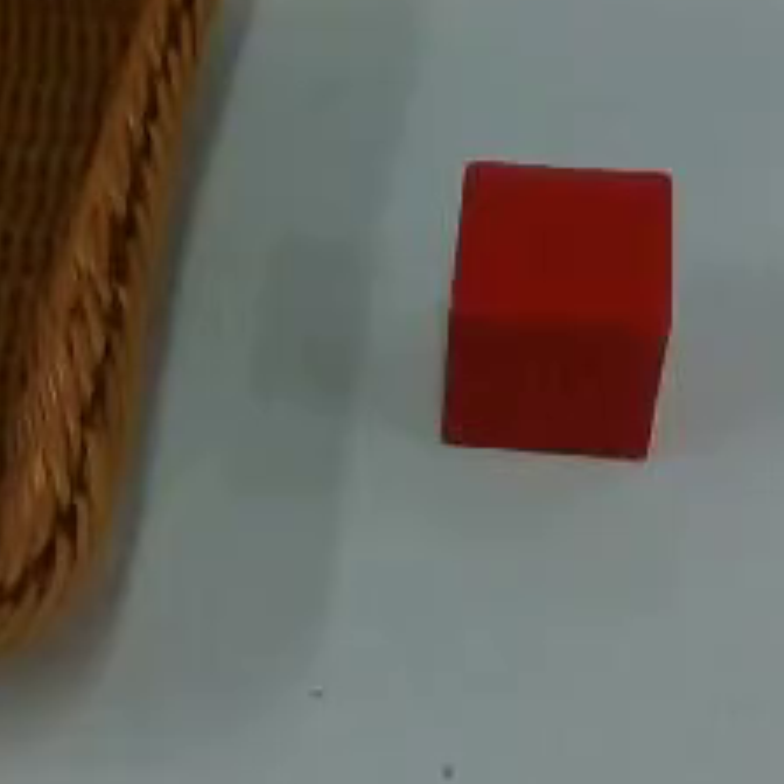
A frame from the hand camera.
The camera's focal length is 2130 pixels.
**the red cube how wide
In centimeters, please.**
around 4.9 centimetres

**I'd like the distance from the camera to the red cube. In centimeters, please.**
around 47.6 centimetres

